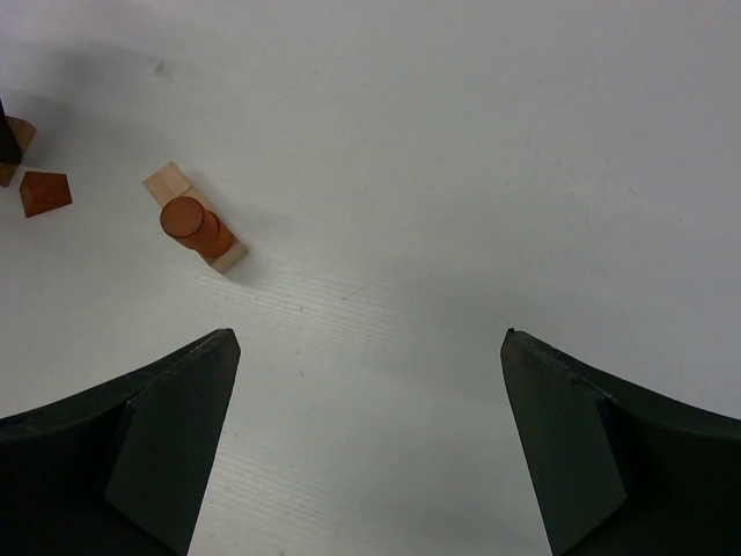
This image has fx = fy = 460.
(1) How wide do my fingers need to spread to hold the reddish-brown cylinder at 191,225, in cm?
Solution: Roughly 2.7 centimeters
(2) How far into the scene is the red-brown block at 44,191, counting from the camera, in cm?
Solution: Roughly 37.7 centimeters
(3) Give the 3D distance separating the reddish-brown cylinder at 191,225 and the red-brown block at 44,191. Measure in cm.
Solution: Roughly 18.2 centimeters
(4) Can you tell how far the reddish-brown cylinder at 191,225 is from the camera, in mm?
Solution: Roughly 292 millimeters
